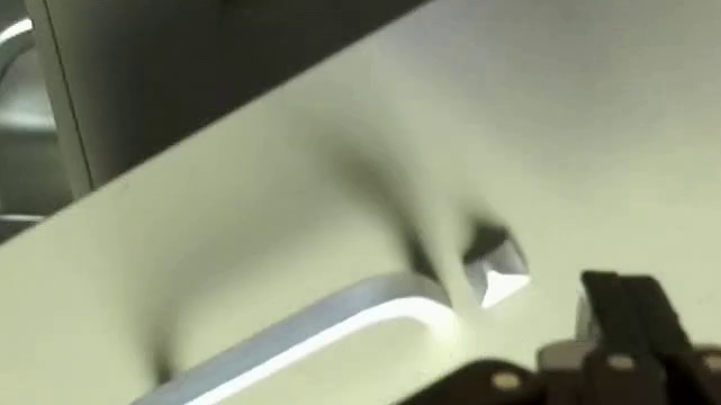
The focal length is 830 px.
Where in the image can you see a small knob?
(496, 268)

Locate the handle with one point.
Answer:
(280, 356)

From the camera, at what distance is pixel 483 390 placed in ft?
0.37

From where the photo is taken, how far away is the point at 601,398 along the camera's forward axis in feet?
0.36

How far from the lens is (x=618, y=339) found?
132mm

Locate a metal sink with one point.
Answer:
(7,140)

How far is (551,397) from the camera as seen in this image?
122mm
